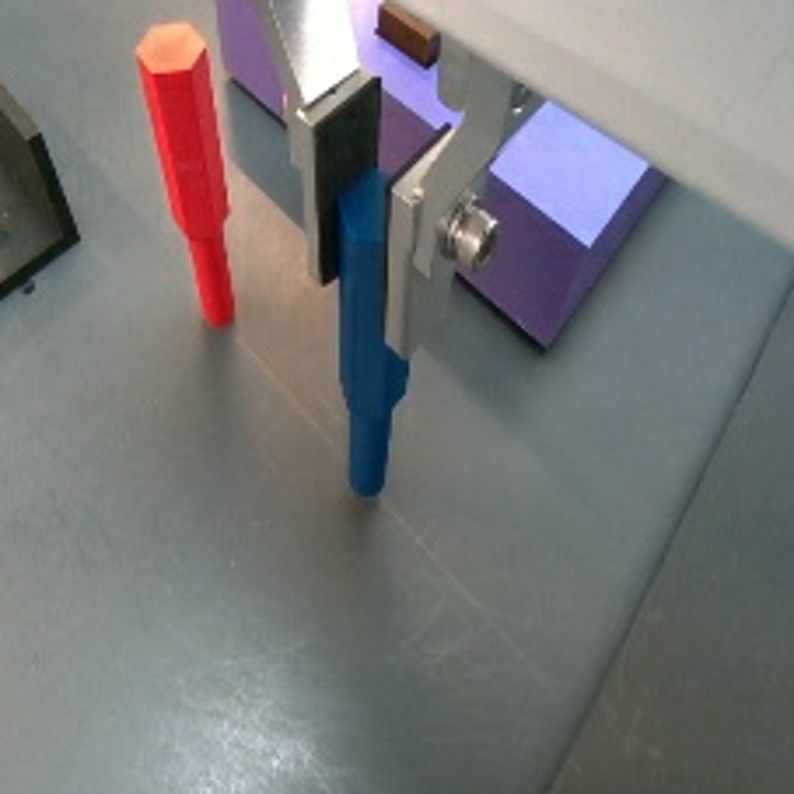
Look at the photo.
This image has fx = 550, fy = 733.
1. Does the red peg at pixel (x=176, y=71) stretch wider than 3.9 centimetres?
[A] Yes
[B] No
B
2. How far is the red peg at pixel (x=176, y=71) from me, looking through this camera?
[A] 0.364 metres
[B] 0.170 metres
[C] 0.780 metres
B
